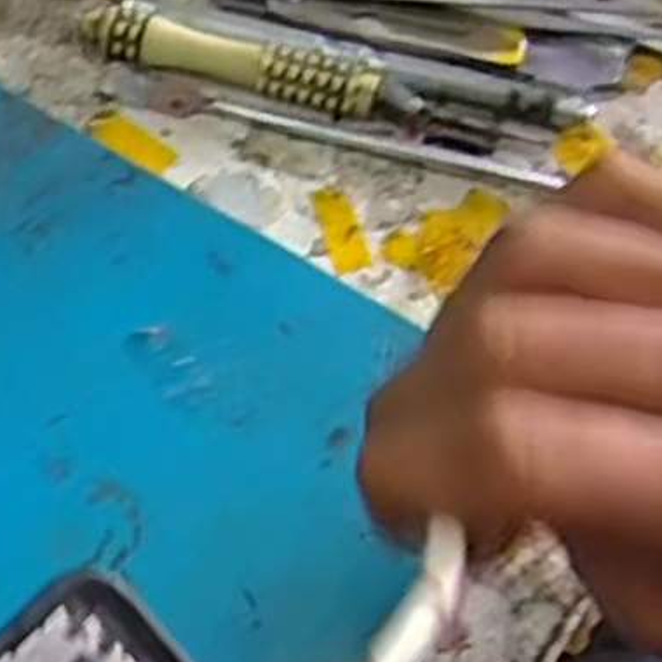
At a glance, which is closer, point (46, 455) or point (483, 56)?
point (46, 455)

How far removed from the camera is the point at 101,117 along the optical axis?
0.31 m

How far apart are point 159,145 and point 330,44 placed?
0.179 feet

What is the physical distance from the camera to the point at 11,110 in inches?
12.15

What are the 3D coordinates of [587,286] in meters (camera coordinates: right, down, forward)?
(0.043, -0.008, 0.205)

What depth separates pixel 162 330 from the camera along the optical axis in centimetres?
28.3

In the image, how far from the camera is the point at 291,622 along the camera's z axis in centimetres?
25.2

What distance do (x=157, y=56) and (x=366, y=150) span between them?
2.48 inches

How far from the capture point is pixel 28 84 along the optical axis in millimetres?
314

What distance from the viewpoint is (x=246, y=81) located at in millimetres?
313

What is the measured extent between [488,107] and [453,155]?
17 millimetres

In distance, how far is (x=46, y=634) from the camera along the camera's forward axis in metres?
0.15

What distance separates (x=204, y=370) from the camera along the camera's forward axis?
0.28m

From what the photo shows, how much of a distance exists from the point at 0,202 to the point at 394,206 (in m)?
0.10

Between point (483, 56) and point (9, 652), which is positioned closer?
point (9, 652)

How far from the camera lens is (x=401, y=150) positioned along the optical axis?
0.31m

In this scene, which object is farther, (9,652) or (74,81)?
(74,81)

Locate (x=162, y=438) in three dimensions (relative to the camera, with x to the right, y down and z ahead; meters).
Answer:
(-0.040, 0.026, 0.271)

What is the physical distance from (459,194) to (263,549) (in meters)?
0.11

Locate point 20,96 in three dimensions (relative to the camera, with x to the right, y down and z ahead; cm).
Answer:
(-8.7, -6.6, 31.2)

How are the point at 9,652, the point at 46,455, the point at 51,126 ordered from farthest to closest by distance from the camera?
the point at 51,126 > the point at 46,455 > the point at 9,652

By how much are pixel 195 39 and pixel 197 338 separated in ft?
0.28

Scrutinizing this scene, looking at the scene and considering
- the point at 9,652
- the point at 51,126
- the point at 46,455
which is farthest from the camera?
the point at 51,126
